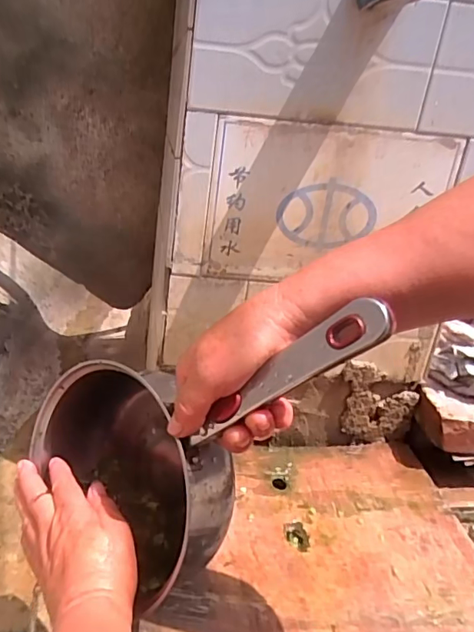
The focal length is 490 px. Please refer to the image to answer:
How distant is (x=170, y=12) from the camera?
0.869 meters

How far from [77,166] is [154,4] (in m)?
0.360

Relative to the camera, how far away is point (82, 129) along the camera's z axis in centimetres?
95.0

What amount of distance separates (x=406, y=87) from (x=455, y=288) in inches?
14.80

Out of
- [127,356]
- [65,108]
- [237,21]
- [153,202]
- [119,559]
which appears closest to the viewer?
[119,559]

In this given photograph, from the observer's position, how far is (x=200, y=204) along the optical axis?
0.581 meters

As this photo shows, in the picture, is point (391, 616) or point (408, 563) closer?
point (391, 616)

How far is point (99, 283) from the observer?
1207mm

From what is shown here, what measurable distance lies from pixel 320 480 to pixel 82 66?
0.871 metres

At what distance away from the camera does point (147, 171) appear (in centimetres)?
103.8

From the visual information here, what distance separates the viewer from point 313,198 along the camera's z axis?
60.3 centimetres

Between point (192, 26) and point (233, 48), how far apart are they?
0.049 m

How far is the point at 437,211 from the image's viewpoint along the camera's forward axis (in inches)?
11.21

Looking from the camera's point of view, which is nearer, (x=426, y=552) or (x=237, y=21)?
(x=237, y=21)

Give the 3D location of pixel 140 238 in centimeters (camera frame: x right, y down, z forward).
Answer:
(-24.0, -19.1, 115.6)

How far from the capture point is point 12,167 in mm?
1025

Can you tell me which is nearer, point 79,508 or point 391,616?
point 79,508

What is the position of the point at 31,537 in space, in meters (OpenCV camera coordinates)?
(-0.161, 0.172, 0.373)

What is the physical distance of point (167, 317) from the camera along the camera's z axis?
647mm

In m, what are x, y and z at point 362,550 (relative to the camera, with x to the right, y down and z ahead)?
(0.140, 0.269, 0.605)

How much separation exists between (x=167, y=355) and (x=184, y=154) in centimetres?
27.3

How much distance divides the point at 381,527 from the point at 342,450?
0.137 meters

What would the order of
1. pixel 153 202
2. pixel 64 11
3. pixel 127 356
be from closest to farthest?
1. pixel 64 11
2. pixel 153 202
3. pixel 127 356
